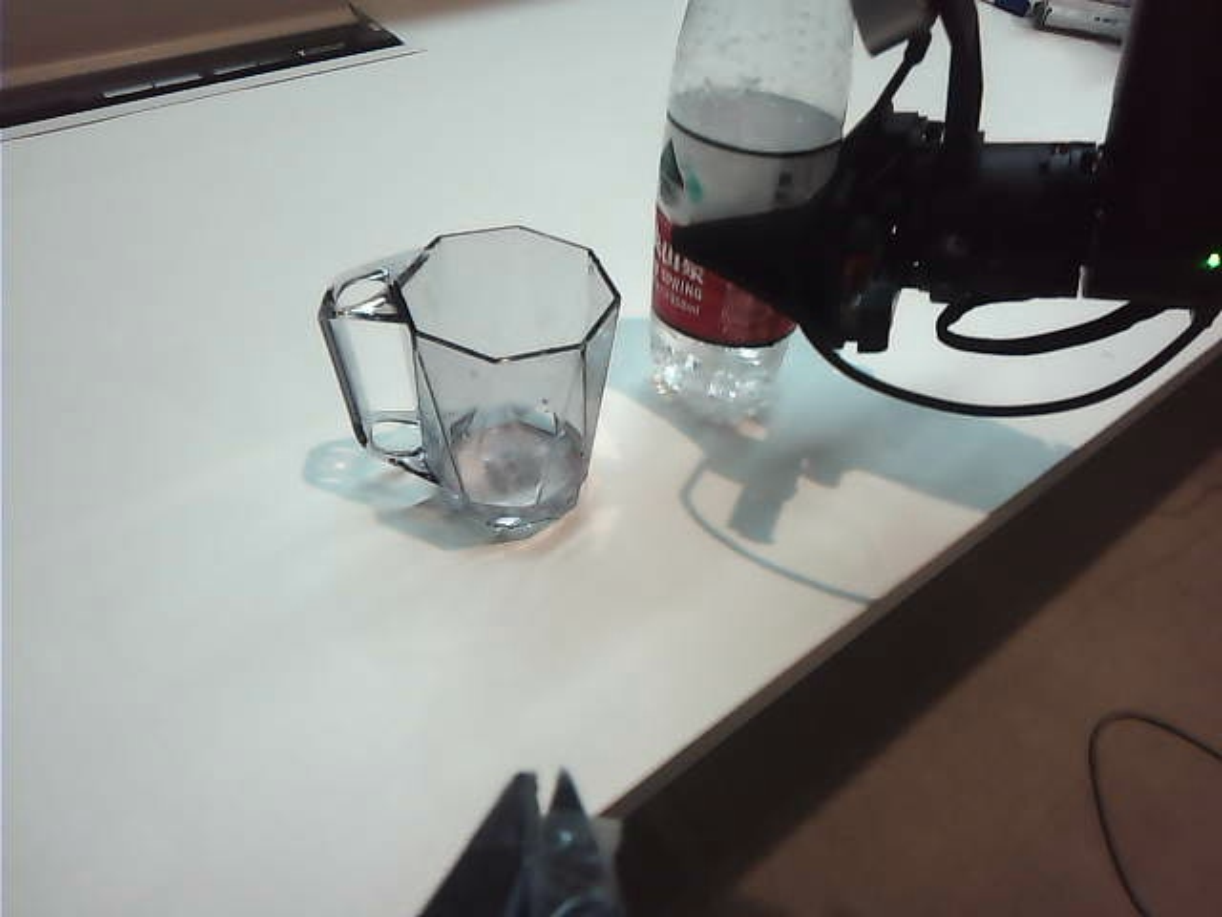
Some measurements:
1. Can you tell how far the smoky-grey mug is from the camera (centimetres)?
29.3 centimeters
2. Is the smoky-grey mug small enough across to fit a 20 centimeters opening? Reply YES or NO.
YES
